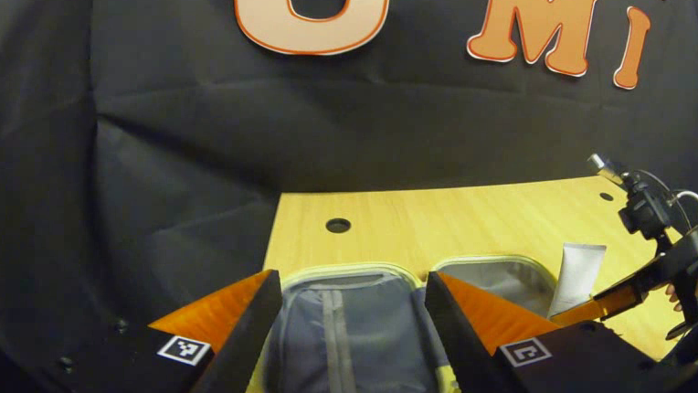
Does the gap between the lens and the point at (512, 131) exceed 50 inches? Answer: No.
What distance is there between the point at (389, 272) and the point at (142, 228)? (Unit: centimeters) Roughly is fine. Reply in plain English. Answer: Straight-line distance, the point at (389, 272) to the point at (142, 228): 61 centimeters.
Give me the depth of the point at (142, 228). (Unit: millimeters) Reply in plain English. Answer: The point at (142, 228) sits 610 millimeters from the camera.
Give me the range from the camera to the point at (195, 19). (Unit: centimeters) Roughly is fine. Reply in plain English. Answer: Seen from the camera, the point at (195, 19) lies at a depth of 36 centimeters.
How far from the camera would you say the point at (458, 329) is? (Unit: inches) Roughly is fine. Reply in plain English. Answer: From the lens, the point at (458, 329) is about 4 inches away.
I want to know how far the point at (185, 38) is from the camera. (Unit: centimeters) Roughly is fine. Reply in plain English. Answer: In camera coordinates, the point at (185, 38) has a depth of 39 centimeters.
